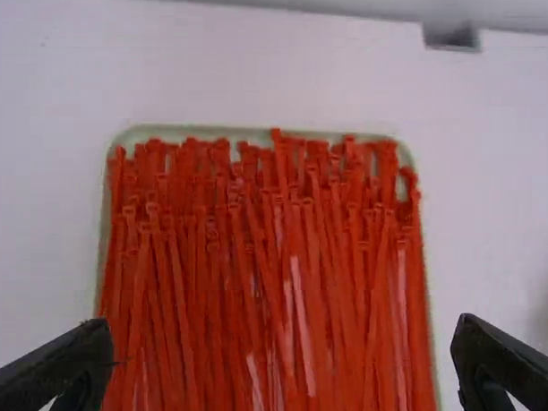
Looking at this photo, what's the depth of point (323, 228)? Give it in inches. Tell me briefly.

Maybe 11 inches.

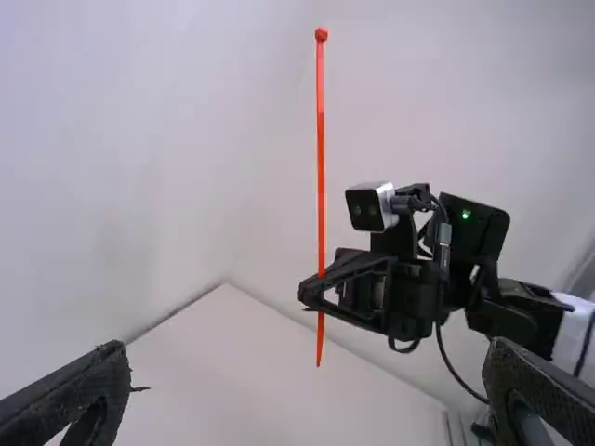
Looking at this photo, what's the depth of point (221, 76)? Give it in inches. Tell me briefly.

Maybe 24 inches.

